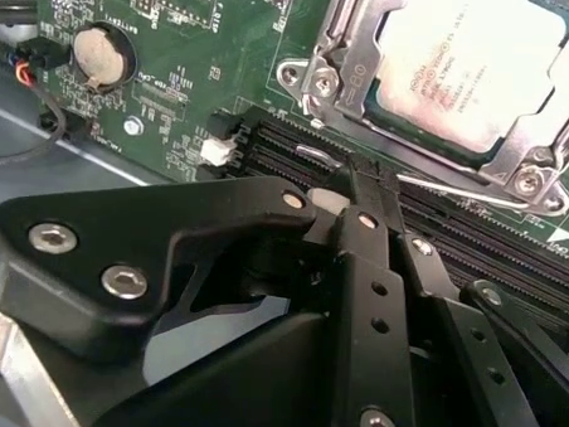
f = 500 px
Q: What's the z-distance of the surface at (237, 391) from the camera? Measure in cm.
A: About 6.8 centimetres from the camera.
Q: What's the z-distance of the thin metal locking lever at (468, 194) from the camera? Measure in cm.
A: About 15.9 centimetres from the camera.
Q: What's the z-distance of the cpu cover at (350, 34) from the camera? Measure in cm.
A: About 14.3 centimetres from the camera.
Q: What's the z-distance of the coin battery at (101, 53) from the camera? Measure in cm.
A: About 17.9 centimetres from the camera.
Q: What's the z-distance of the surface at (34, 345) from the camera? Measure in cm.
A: About 6.9 centimetres from the camera.
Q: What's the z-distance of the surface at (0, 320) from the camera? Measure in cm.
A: About 7.2 centimetres from the camera.
